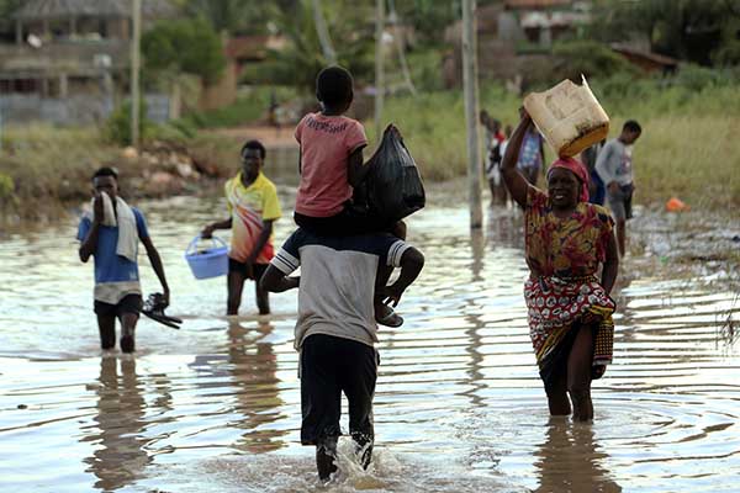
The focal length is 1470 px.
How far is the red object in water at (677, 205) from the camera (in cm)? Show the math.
Edge pixels: (665, 205), (686, 205)
Physical size ≈ 29.4 cm
Apparent size = 686 - 665 = 21 px
Distance from the camera = focal length · physical size / apparent size = 1470 · 29.4 / 21 = 2058.0 cm
